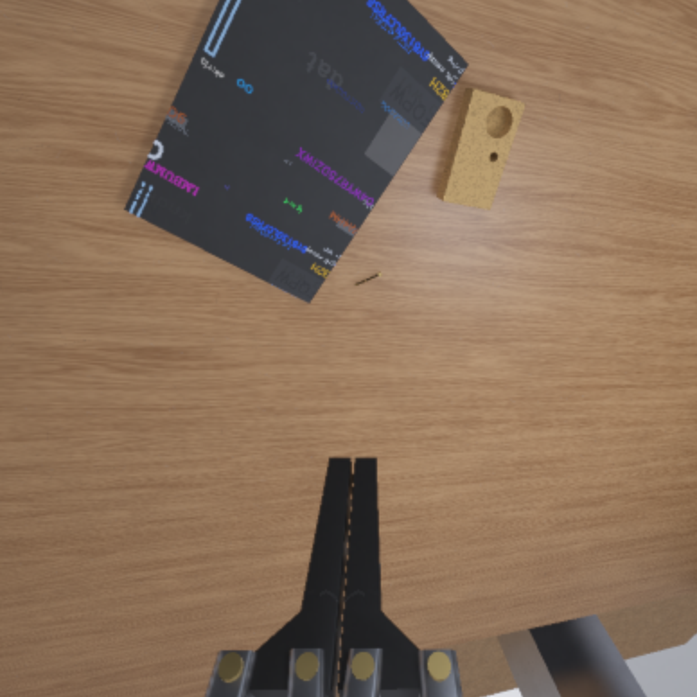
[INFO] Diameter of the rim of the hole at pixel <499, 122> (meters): 0.024 m
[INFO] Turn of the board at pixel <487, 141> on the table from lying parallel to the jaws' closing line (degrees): 77 deg
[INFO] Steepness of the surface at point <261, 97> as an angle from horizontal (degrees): 0 deg
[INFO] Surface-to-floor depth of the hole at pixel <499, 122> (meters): 0.013 m
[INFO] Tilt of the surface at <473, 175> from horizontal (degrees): 0 deg
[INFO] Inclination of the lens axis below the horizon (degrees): 56 deg
